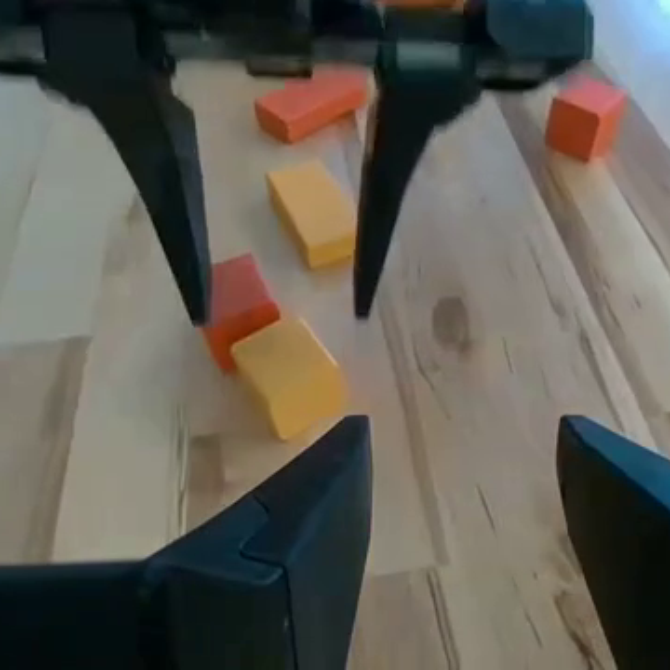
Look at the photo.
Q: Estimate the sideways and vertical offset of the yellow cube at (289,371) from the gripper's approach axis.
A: left: 5.6 centimeters; down: 3.4 centimeters
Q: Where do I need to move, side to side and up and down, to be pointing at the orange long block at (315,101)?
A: left: 6.8 centimeters; up: 6.0 centimeters
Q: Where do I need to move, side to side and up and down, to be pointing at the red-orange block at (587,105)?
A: right: 8.0 centimeters; up: 5.8 centimeters
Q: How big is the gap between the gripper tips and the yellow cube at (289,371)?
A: 12.5 centimeters
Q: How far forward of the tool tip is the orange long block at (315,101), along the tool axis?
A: 27.3 centimeters
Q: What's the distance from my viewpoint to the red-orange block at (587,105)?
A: 32.1 centimeters
